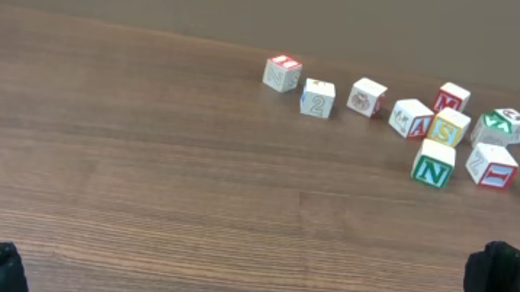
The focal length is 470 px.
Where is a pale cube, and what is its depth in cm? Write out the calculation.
Location: (413, 115)
Edge pixels: (404, 137), (417, 100)
Apparent size = √((417 − 404)² + (137 − 100)²) = 39 px
Actual size ≈ 4.3 cm
Distance = focal length × actual size ÷ apparent size = 470 × 4.3 ÷ 39 = 51.8 cm
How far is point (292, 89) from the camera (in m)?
0.550
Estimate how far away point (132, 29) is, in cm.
61.1
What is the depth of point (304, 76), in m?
0.588
